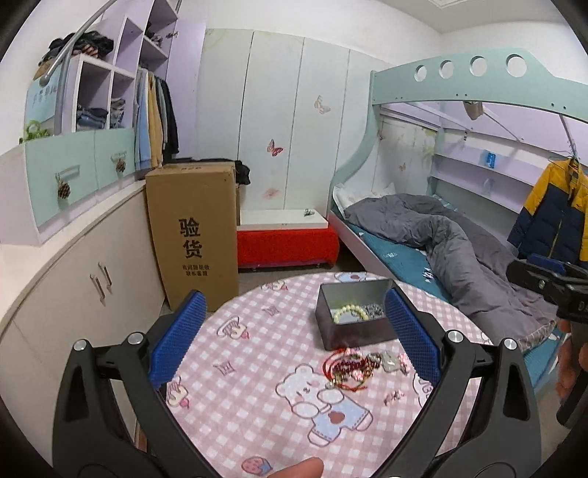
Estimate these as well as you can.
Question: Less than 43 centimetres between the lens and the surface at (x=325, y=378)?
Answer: yes

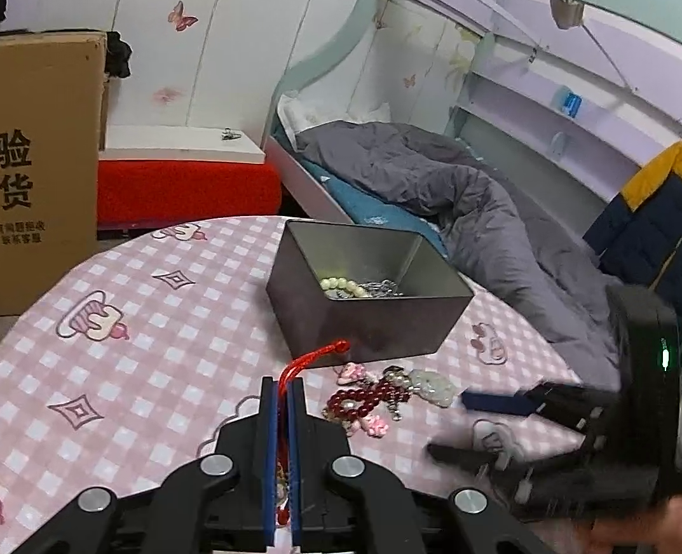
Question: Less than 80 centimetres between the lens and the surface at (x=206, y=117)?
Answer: no

